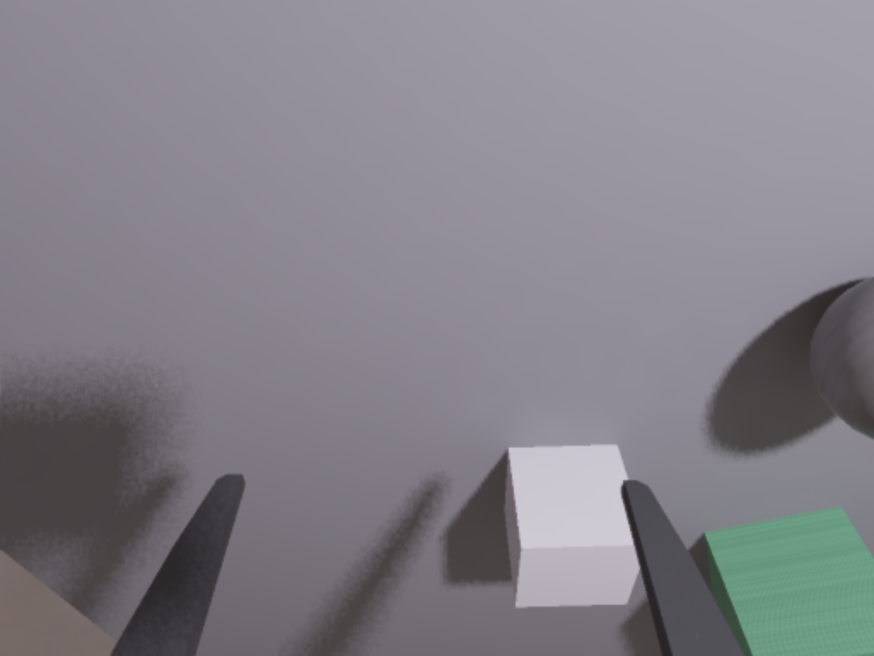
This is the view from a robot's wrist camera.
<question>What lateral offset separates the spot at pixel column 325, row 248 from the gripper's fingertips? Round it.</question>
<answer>3 centimeters left, approximately.</answer>
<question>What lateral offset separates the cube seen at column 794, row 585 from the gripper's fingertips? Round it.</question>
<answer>15 centimeters right, approximately.</answer>
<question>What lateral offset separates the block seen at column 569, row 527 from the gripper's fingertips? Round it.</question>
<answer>5 centimeters right, approximately.</answer>
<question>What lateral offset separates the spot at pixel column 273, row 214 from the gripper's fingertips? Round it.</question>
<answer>5 centimeters left, approximately.</answer>
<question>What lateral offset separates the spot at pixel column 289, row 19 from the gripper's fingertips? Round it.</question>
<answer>3 centimeters left, approximately.</answer>
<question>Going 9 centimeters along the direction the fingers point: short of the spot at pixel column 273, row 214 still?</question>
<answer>No.</answer>
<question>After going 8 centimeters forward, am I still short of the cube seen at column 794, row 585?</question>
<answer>No.</answer>
